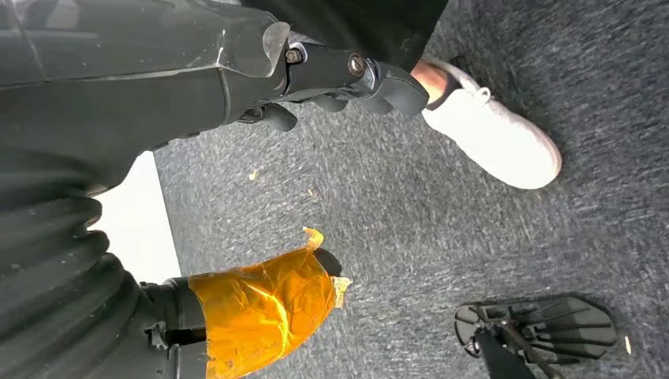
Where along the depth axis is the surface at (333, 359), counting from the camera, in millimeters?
About 797 millimeters.

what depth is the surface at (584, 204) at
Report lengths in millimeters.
About 468 millimeters.

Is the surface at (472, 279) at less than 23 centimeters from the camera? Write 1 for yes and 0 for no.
0

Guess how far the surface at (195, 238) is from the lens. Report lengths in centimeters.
About 117.3 centimeters.

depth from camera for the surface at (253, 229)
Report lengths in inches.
About 37.8 inches.

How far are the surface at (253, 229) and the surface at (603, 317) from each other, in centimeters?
About 78.0 centimeters.

